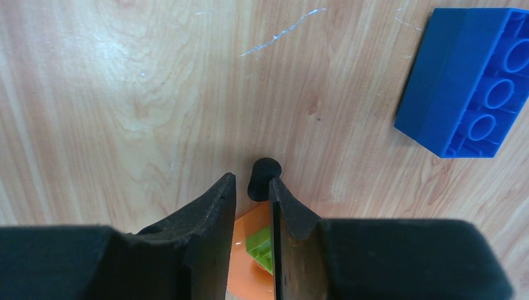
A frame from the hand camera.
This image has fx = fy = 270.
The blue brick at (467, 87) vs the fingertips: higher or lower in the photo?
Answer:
Higher.
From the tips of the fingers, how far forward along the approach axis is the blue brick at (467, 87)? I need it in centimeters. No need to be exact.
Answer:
1 cm.
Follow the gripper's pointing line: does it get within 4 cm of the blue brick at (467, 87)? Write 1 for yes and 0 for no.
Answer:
0
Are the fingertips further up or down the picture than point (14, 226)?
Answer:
Up.
